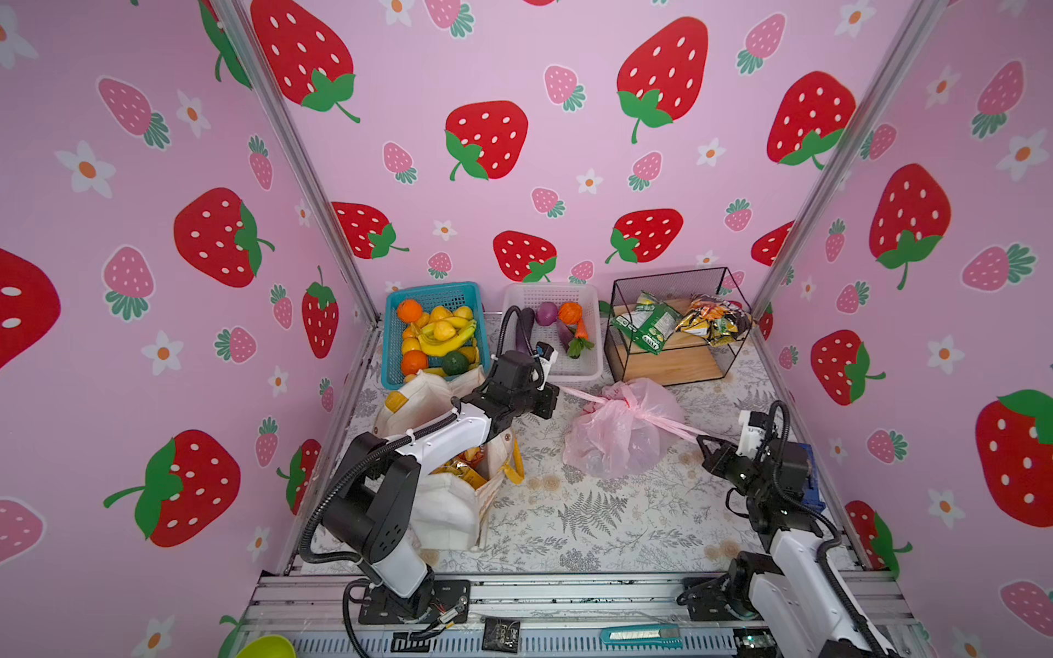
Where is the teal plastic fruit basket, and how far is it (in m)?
(471, 296), 1.177 m
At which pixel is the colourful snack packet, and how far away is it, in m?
(719, 321), 0.924 m
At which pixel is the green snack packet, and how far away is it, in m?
(650, 323), 0.939 m
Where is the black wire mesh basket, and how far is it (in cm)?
(681, 327), 90.7 cm
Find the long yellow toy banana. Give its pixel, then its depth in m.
(428, 339), 1.117 m
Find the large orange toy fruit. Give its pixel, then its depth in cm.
(414, 359), 106.2 cm
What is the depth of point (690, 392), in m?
1.064
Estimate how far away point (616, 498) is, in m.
0.884
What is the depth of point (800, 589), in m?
0.528
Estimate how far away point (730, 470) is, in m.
0.745
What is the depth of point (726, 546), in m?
0.820
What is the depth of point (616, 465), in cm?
83.8
